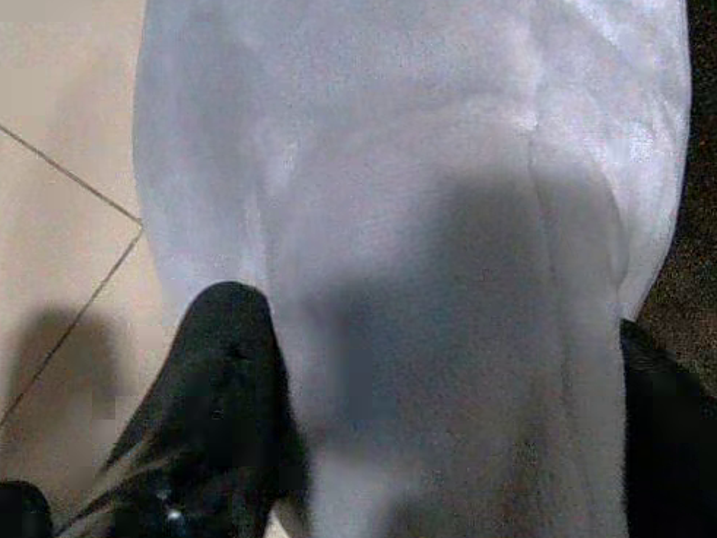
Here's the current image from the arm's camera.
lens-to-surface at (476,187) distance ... 2.8 in.
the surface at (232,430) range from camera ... 2.6 in.
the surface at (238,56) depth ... 4.0 in.
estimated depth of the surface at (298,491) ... 2.9 in.
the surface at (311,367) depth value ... 2.9 in.
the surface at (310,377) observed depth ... 2.9 in.
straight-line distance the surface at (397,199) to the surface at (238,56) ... 1.9 in.
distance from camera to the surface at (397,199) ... 2.8 in.
